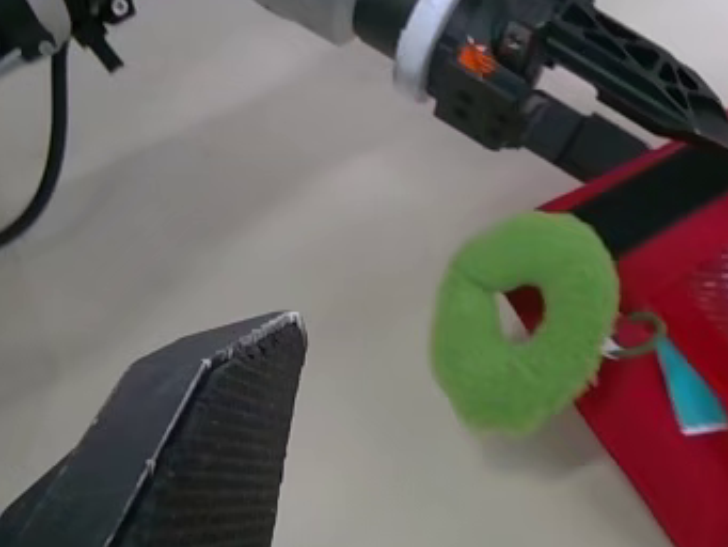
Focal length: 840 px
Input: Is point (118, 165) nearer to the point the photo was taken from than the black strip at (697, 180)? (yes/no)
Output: no
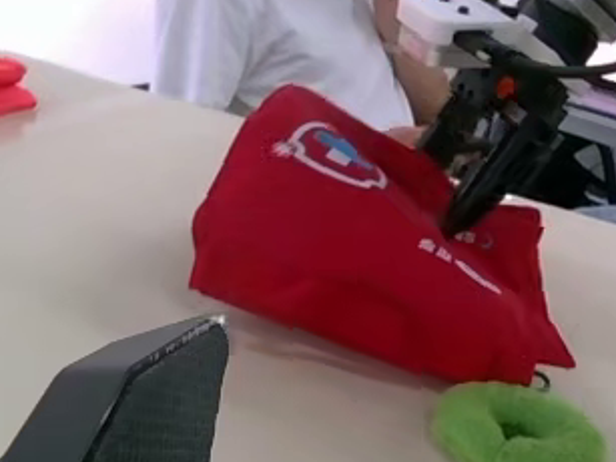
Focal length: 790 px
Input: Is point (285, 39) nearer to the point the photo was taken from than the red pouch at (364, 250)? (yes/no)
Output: no
